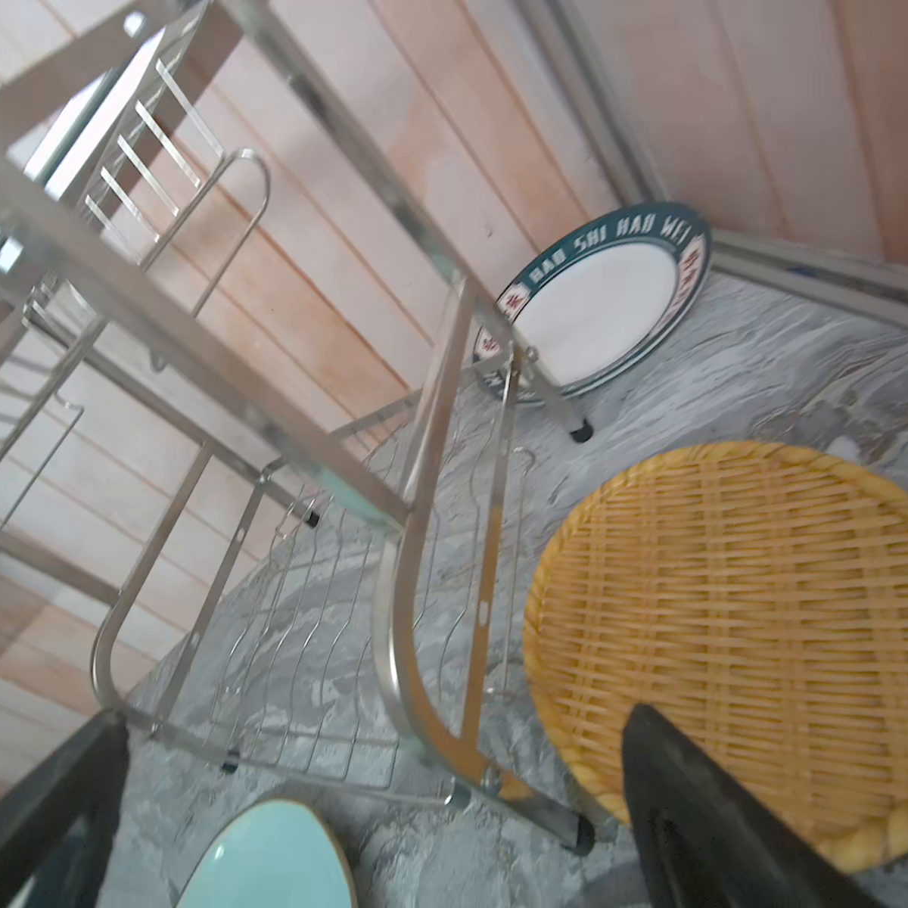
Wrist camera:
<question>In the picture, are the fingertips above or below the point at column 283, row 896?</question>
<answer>above</answer>
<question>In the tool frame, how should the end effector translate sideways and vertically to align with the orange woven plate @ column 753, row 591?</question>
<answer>right 0.174 metres, down 0.074 metres</answer>
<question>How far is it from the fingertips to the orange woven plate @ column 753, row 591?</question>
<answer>0.225 metres</answer>
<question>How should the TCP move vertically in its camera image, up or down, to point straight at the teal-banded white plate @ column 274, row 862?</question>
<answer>down</answer>
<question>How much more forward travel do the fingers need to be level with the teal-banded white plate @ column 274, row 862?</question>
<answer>0.126 metres</answer>
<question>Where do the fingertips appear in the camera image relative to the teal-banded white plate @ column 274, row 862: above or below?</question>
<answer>above</answer>
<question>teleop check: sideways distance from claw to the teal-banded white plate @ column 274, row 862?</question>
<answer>left 0.071 metres</answer>
